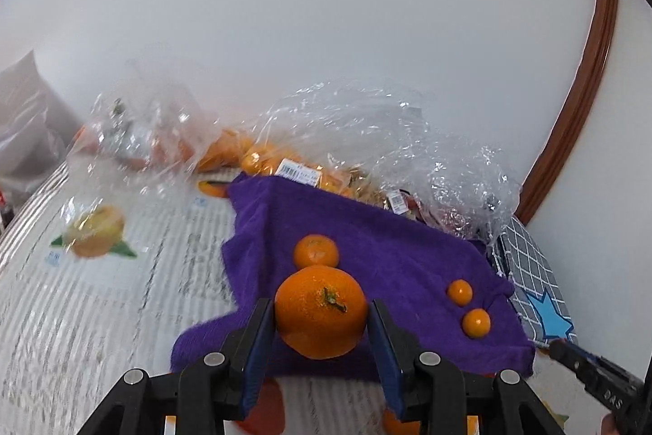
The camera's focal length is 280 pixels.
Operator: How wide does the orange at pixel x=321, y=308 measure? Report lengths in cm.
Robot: Probably around 3.8 centimetres.
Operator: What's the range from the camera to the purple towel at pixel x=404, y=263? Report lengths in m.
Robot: About 0.341 metres from the camera.
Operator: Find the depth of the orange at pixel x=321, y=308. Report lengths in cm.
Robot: That's 10.3 centimetres.
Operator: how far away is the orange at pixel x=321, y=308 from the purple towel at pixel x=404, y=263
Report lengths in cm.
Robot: Straight line: 26.1 centimetres.
